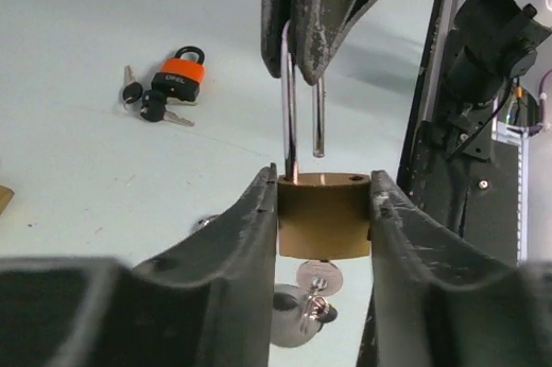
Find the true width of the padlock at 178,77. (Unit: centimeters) Close to 4.3 cm.
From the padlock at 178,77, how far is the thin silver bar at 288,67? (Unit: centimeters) Close to 36.2 cm.
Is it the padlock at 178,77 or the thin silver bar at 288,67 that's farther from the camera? I'd go with the padlock.
